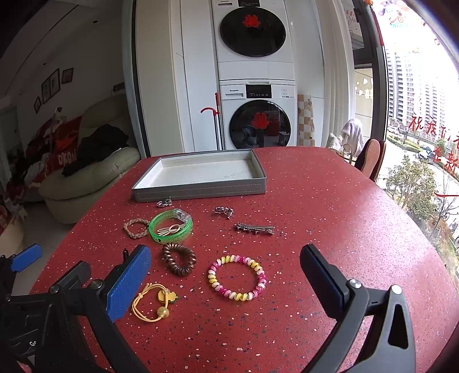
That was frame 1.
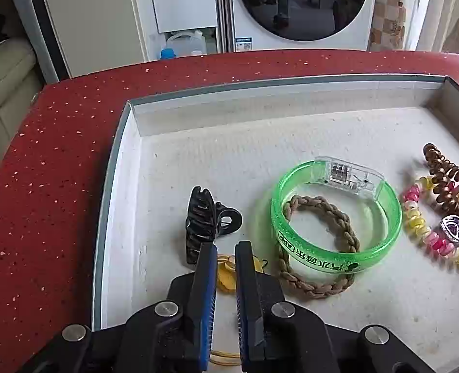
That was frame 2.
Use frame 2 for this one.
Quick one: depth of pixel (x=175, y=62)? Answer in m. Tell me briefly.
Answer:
About 0.314 m.
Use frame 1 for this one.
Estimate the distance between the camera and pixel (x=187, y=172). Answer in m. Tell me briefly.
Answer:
Roughly 0.483 m from the viewpoint.
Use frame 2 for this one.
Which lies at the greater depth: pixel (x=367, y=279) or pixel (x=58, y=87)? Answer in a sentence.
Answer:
That's pixel (x=58, y=87).
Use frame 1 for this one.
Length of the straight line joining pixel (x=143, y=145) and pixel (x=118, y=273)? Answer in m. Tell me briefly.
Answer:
Straight line: 1.285 m.
